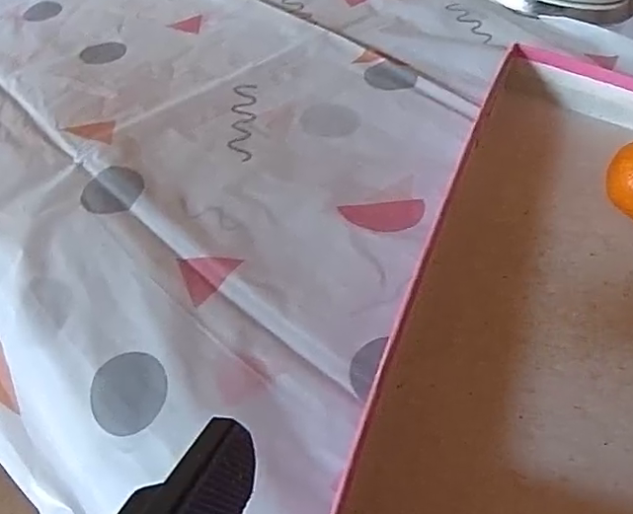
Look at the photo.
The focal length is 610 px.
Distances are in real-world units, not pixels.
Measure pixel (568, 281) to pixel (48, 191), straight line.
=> ~0.231 meters
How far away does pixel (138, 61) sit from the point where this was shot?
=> ~0.345 meters
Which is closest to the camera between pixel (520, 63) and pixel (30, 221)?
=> pixel (30, 221)
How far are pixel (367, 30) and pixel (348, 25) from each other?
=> ~0.014 meters
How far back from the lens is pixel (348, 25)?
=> ~0.378 meters
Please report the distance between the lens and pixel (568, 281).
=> ~0.226 meters
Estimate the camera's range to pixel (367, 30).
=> ~0.375 meters
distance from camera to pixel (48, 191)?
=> ~0.261 meters
